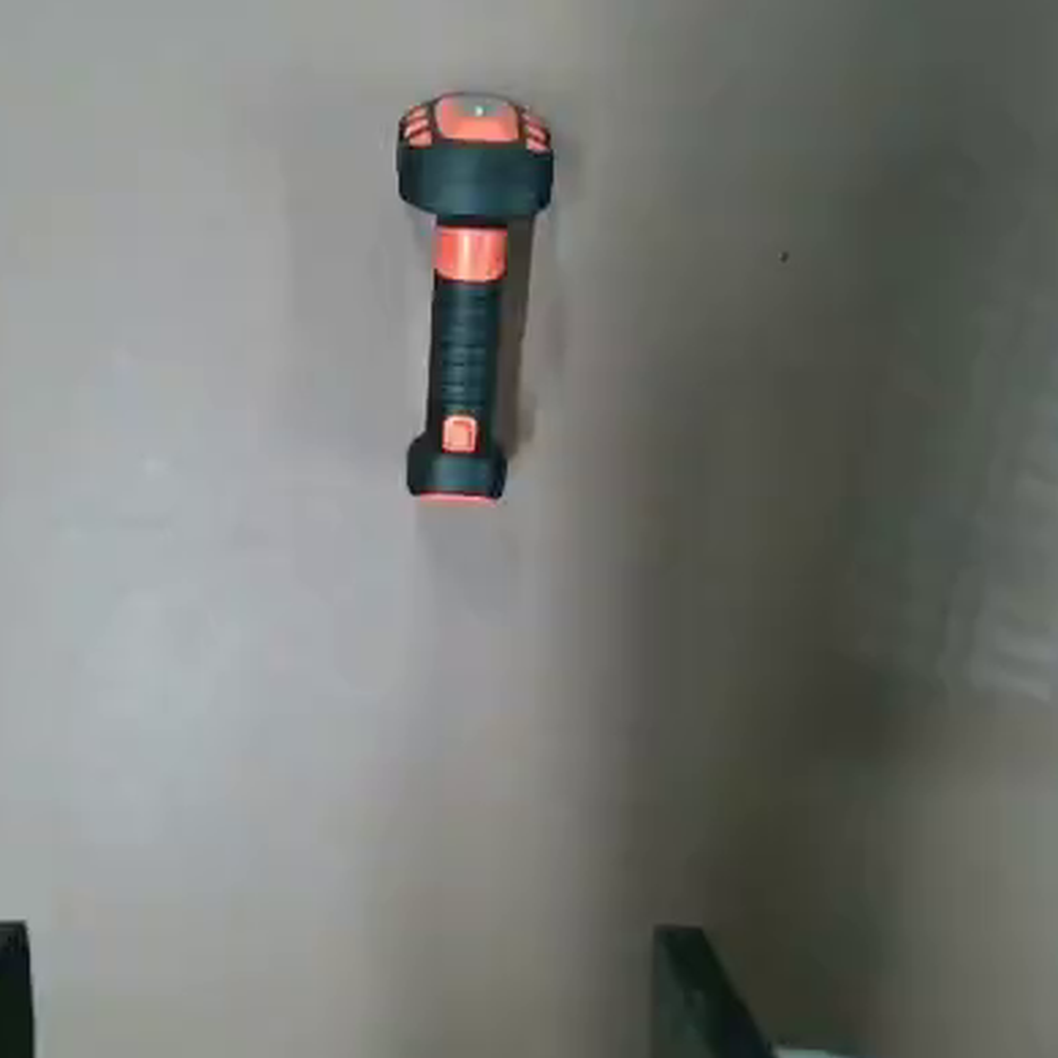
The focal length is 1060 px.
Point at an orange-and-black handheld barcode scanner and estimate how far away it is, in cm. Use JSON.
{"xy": [473, 150], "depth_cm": 45.5}
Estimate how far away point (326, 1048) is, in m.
0.644
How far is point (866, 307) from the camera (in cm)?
54.0
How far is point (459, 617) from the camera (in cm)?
58.1
